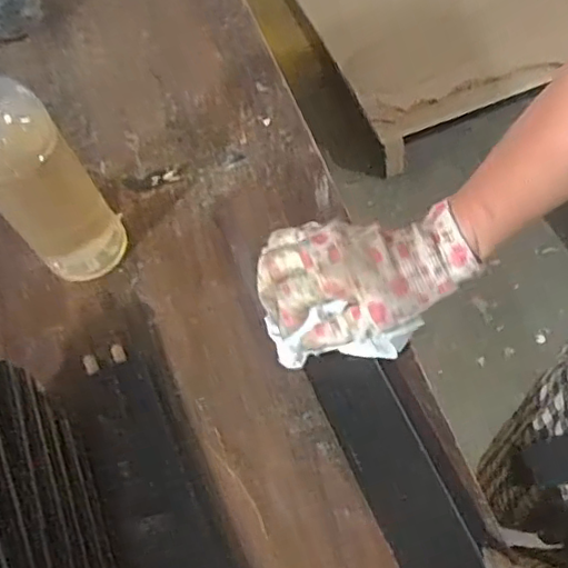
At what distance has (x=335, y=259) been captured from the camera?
1.345ft

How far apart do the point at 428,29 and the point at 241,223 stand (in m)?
1.287

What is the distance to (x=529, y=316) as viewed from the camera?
4.243 ft

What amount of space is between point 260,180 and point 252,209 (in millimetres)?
29

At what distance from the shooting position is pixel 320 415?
444mm

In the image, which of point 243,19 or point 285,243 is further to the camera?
point 243,19

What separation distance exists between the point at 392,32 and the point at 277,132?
1186mm

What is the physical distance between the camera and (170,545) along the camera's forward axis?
1.298 ft

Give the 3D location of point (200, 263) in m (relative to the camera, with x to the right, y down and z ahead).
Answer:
(-0.062, -0.011, 0.532)

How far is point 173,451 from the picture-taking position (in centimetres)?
43.3

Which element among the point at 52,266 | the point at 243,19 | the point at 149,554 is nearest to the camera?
the point at 149,554

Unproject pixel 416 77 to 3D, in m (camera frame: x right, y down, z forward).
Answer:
(0.326, -0.479, 1.594)

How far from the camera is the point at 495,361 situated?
4.245ft

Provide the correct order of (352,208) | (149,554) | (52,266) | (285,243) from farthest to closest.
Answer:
(352,208)
(52,266)
(285,243)
(149,554)

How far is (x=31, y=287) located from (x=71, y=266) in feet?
0.114

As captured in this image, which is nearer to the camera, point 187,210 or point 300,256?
point 300,256

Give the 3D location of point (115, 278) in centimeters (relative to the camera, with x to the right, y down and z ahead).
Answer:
(-12.7, 0.1, 53.5)

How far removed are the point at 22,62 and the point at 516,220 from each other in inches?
19.47

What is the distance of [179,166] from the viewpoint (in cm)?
58.8

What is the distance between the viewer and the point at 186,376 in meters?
0.474

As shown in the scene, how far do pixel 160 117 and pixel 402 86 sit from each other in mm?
1066

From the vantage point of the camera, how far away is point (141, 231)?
21.83 inches
